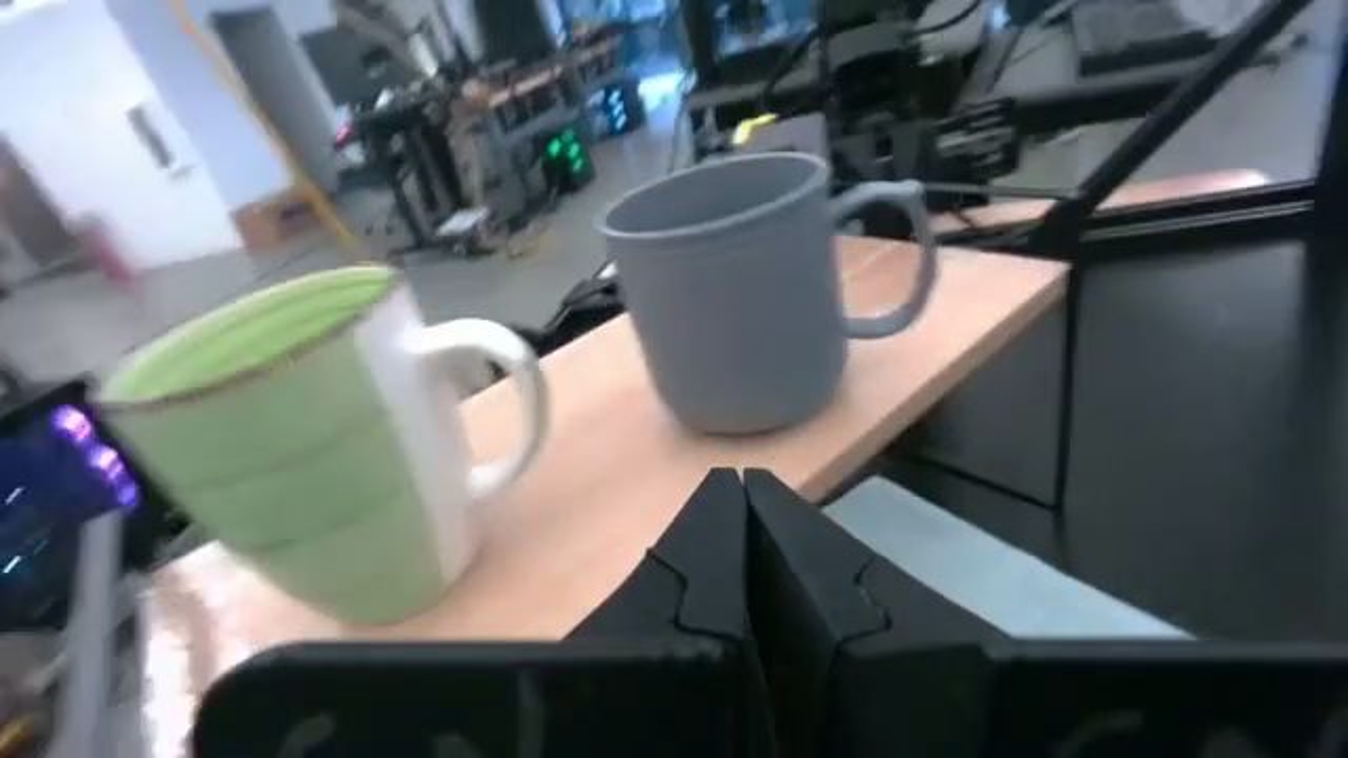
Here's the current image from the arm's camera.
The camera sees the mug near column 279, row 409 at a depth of 17.3 cm.
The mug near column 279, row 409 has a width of 11.0 cm.
